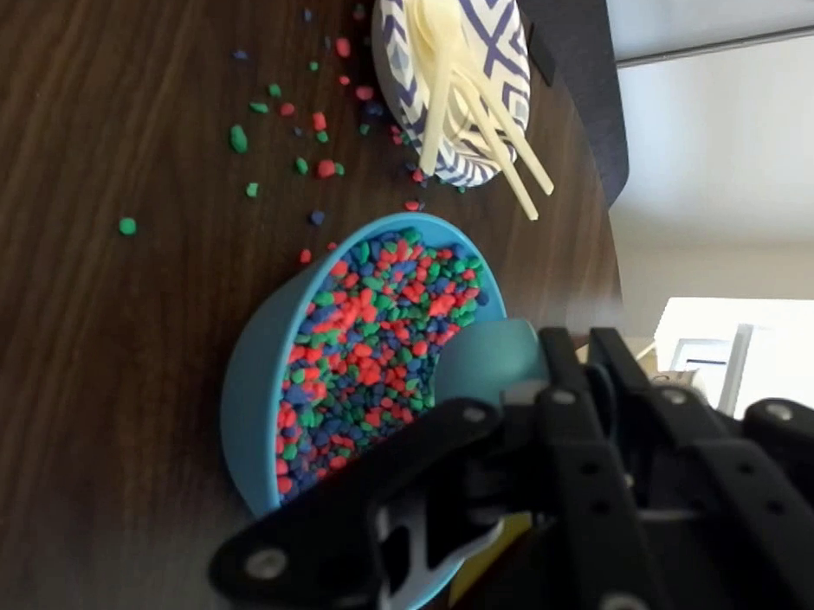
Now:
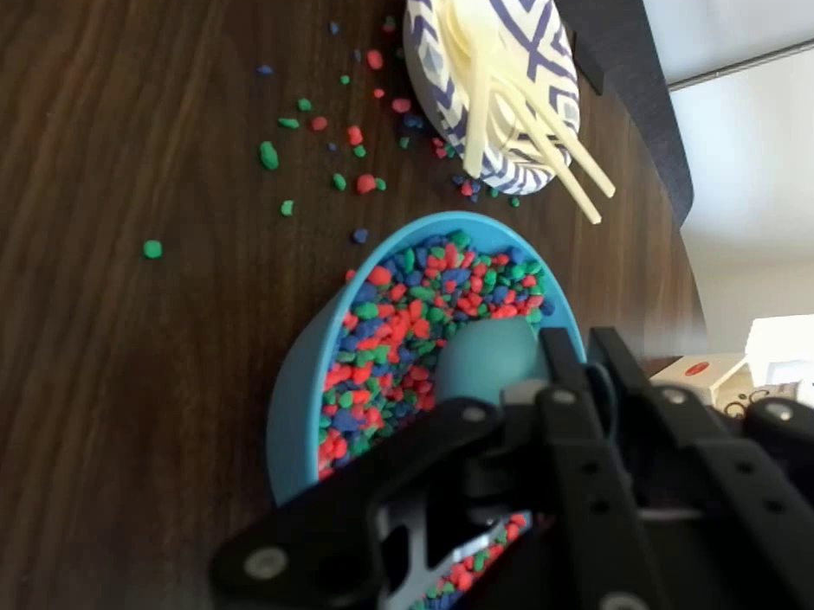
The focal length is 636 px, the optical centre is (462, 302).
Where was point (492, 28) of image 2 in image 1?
[455, 21]
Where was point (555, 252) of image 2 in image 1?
[493, 235]
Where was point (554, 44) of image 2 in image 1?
[512, 42]
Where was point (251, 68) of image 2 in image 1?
[227, 53]
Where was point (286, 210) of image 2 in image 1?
[251, 192]
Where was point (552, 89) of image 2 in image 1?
[506, 86]
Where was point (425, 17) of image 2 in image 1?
[396, 17]
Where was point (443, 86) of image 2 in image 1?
[407, 84]
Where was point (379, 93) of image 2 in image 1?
[345, 80]
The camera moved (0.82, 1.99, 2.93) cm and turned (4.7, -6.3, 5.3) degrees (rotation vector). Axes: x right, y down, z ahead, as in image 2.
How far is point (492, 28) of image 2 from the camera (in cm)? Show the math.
Match in image 1: (455, 21)
Lens distortion: small
With the camera's turn undone = (455, 21) rotated by (-4.7, 6.3, -5.3) degrees = (501, 79)
Parallax in y = 79 - 28 = 51 px
Pixels from centre = 79 - 302 = -223 px
Depth = (focal length × move down - pixels from centre × move ahead) / parallax = (636 × 1.99 - (-223) × 2.93) / 51 = (1265.64 - (-653.39)) / 51 = 1919.03 / 51 = 37.6 cm
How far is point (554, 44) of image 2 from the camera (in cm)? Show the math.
Match in image 1: (512, 42)
Lens distortion: small
With the camera's turn undone = (512, 42) rotated by (-4.7, 6.3, -5.3) degrees = (559, 92)
Parallax in y = 92 - 44 = 48 px
Pixels from centre = 92 - 302 = -210 px
Depth = (focal length × move down - pixels from centre × move ahead) / parallax = (636 × 1.99 - (-210) × 2.93) / 48 = (1265.64 - (-615.3)) / 48 = 1880.94 / 48 = 39.2 cm
